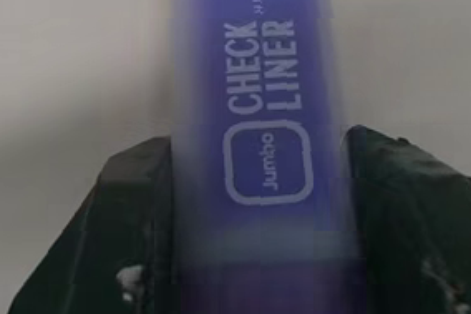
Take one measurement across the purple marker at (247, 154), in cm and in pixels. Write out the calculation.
True size ≈ 2.2 cm
Opposite edges: (174, 156), (338, 153)
Apparent size = √((338 - 174)² + (156 - 153)²) = 164 px
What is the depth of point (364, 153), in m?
0.088
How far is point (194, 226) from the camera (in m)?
0.086
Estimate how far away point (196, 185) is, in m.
0.088
